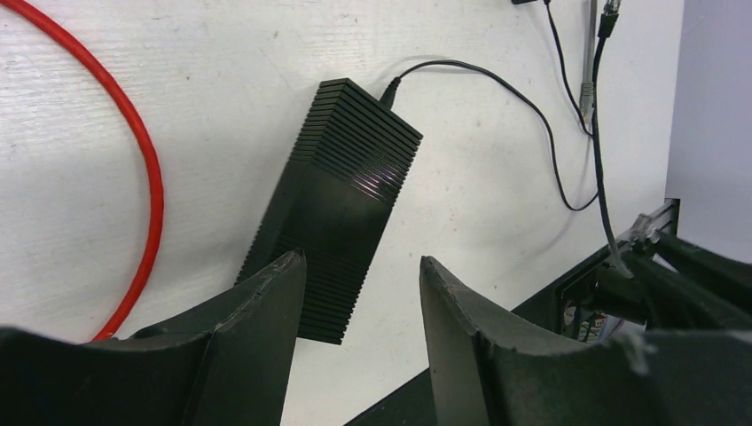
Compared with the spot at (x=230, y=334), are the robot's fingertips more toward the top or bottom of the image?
top

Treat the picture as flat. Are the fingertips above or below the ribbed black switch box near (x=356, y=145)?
below

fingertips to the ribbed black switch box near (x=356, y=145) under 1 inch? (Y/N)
N

